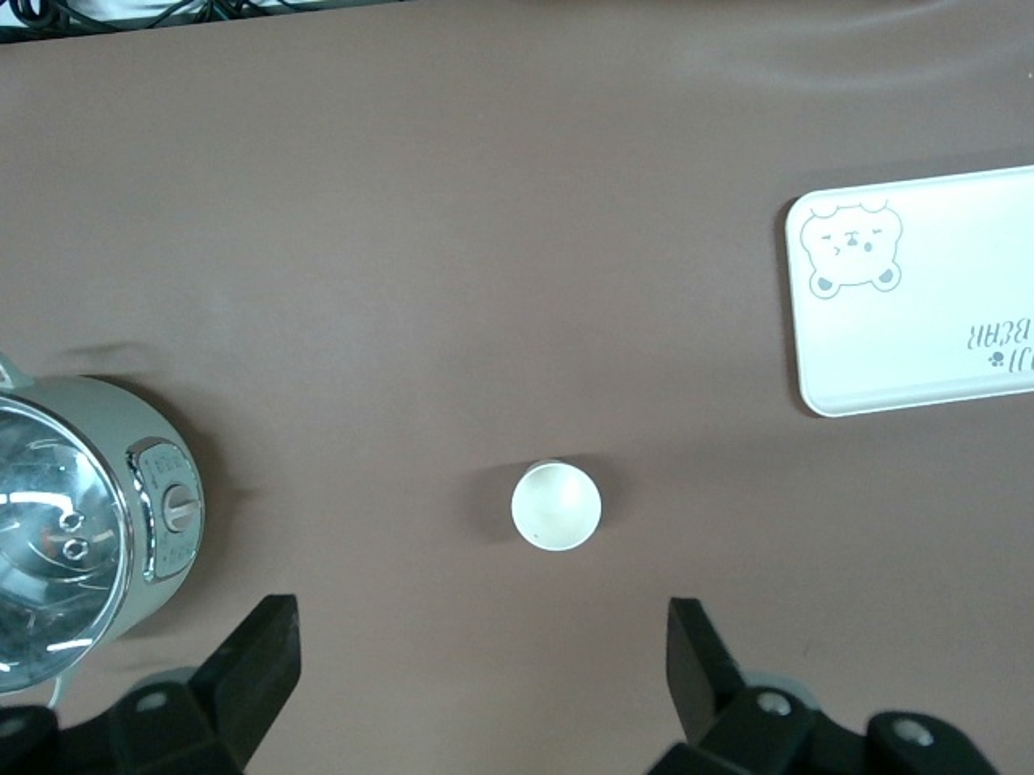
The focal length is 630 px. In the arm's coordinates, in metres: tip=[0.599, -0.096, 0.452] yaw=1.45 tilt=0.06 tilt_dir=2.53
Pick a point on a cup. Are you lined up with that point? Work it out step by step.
Cup: pixel (558, 506)
Where the gripper would land: (500, 440)
Gap right in the image ~ 0.053 m
Gap up in the image ~ -0.059 m
Image right, in the arm's axes = (cos(yaw), sin(yaw)) = (cos(1.45), sin(1.45)) = (0.121, 0.993)
Image up, in the arm's axes = (-sin(yaw), cos(yaw)) = (-0.993, 0.121)
Move = gap right * image right + gap up * image up = 0.053 * (0.121, 0.993) + (-0.059) * (-0.993, 0.121) = (0.065, 0.045) m
Goal = tip + move = (0.599, -0.096) + (0.065, 0.045) = (0.664, -0.051) m
Length of the move = sqrt(0.065**2 + 0.045**2) = 0.079 m
Lined up (within 0.02 m)? 0.079 >= 0.02, so no
